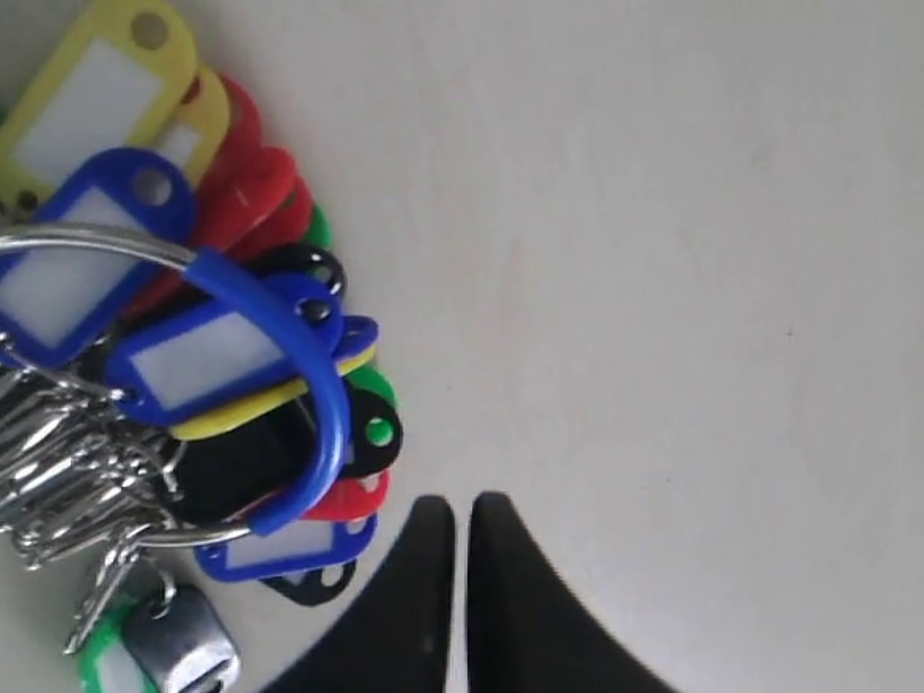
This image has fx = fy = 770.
Operator: distance from camera to the silver metal tag located at (x=181, y=652)? Answer in a sentence.
Robot: That's 19.3 cm.
Operator: Distance and direction, both horizontal and vertical, from the gripper's aim to the silver metal tag located at (x=181, y=652)? Reply in plain English.
Robot: 7.0 cm to the left and 6.6 cm down to line up with the silver metal tag located at (x=181, y=652).
